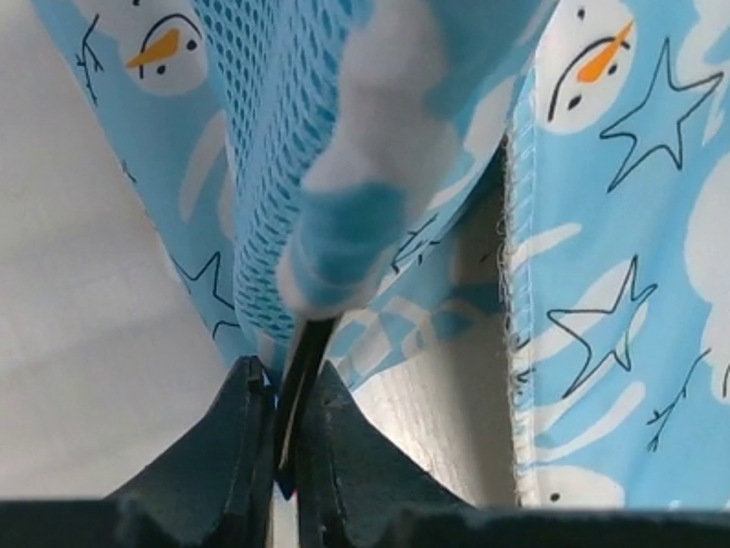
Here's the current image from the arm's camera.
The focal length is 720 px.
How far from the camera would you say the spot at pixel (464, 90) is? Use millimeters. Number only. 71
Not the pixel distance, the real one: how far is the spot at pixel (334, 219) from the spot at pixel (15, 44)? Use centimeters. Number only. 11.9
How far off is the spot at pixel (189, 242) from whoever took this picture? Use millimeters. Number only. 165
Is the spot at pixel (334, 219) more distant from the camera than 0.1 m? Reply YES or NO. NO
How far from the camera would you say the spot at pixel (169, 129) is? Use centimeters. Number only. 16.0
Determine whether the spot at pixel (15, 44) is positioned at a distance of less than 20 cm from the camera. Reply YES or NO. YES
